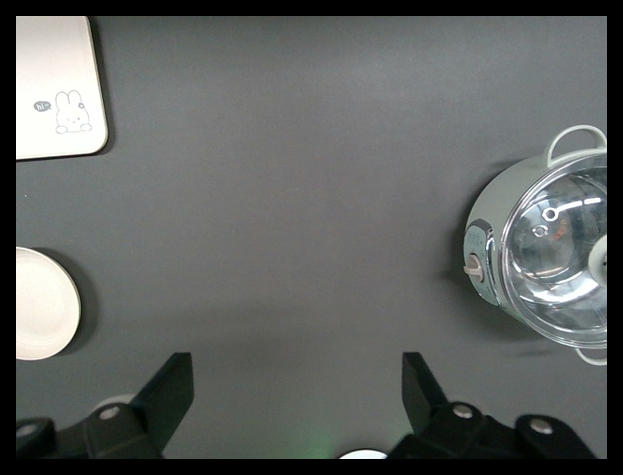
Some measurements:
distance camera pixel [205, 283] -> about 23.6 in
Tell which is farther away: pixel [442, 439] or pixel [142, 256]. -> pixel [142, 256]
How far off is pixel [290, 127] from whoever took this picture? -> about 21.6 in
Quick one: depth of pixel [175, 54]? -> about 21.2 in
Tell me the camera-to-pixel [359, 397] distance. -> about 24.5 in
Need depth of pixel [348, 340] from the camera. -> about 23.8 in
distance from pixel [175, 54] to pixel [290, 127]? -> about 8.1 in
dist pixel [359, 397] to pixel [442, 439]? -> about 22.7 in
